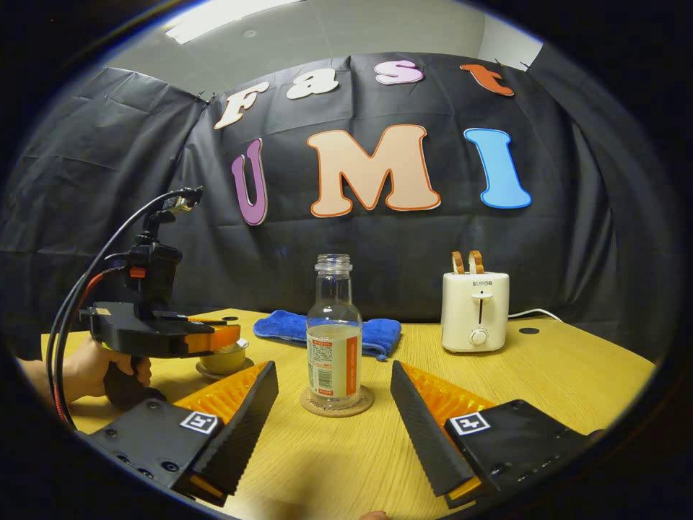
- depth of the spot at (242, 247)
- Around 740 mm.
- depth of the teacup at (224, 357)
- Around 261 mm.
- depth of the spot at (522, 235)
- Around 505 mm.
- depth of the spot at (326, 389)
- Around 223 mm.
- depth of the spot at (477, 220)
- Around 551 mm.
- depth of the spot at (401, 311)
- Around 628 mm.
